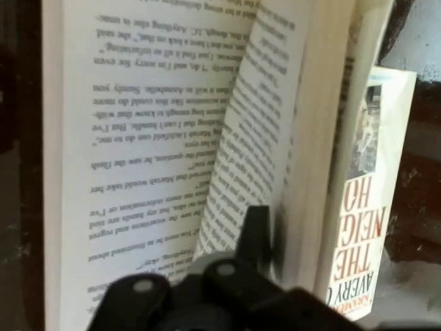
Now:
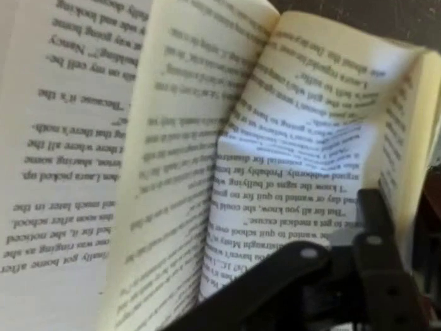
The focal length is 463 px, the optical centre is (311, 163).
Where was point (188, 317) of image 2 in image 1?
on the gripper
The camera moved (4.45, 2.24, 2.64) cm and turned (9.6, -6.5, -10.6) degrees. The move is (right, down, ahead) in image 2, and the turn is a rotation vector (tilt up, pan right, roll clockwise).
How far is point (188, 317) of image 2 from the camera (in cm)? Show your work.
Same point in image 1: it moves with the camera, so can't triangulate
Depth by eye ≈ 9.6 cm
